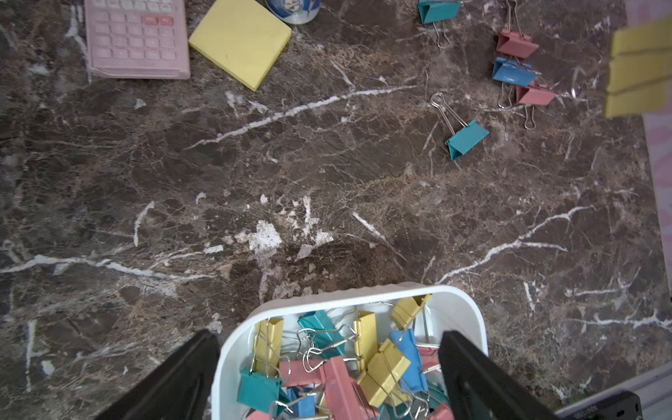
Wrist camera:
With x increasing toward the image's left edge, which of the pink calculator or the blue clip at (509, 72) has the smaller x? the blue clip
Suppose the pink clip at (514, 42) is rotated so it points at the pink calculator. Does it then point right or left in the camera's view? left
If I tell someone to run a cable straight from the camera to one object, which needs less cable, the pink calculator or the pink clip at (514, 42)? the pink calculator
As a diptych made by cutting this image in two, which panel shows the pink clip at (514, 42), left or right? right
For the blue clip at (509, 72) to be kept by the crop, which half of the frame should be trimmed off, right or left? left
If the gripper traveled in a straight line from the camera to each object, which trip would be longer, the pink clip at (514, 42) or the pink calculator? the pink clip
